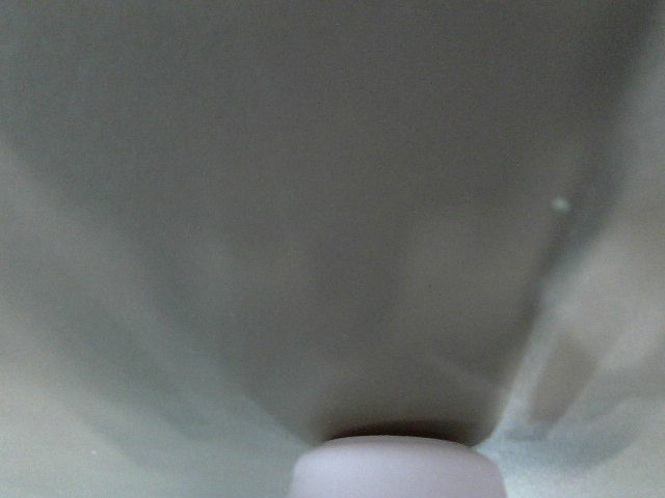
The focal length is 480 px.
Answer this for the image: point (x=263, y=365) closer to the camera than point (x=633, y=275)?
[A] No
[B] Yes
A

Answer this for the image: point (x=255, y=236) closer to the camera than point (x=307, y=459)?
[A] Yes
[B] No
A

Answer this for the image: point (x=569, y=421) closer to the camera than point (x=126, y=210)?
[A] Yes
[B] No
B

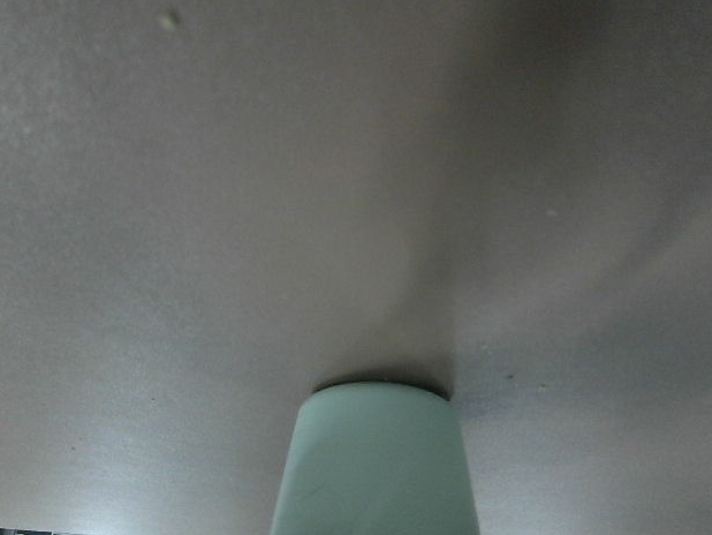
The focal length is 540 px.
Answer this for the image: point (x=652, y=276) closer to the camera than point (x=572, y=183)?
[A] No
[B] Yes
A

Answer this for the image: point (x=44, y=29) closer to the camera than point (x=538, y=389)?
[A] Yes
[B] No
A

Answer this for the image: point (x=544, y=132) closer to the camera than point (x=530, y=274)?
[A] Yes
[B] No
A

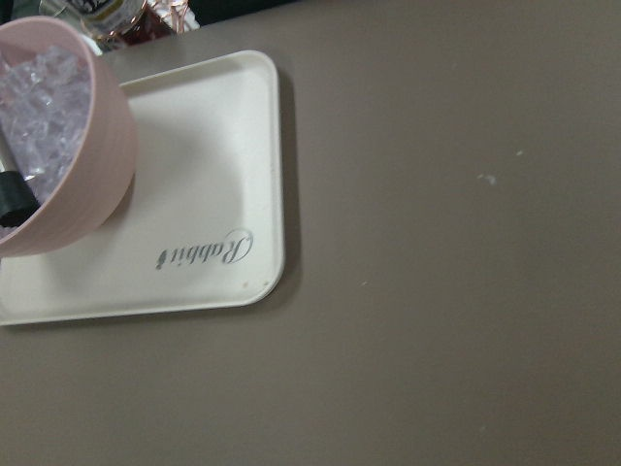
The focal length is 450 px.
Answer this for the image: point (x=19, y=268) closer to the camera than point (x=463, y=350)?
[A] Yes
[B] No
B

